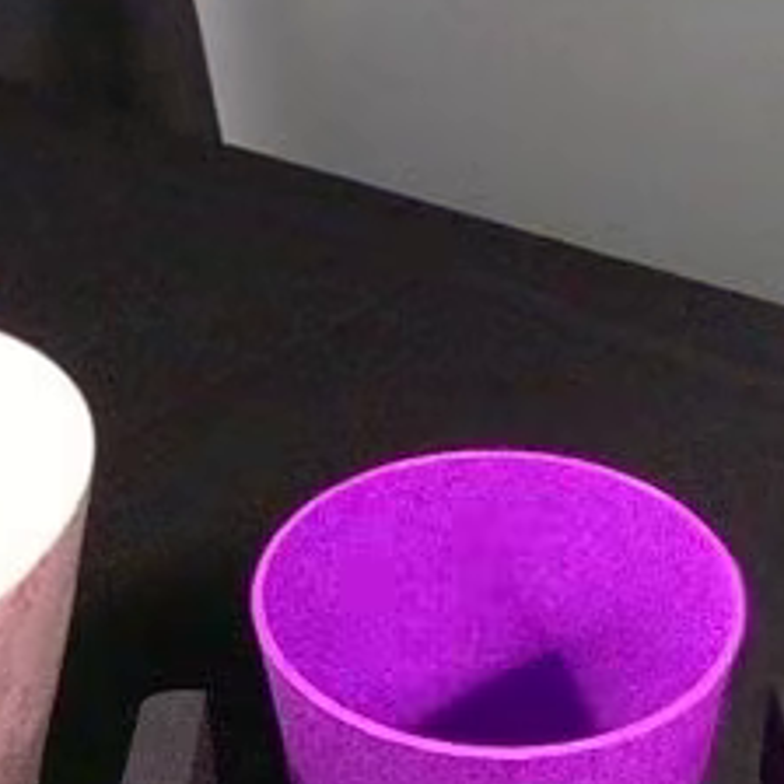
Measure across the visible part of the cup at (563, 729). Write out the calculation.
Actual span ≈ 5.4 cm
Opposite edges: (284, 751), (717, 718)
Apparent span = √((717 - 284)² + (751 - 718)²) = 434 px
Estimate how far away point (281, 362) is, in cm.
41.7
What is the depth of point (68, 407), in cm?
24.5
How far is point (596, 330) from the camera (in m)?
0.426
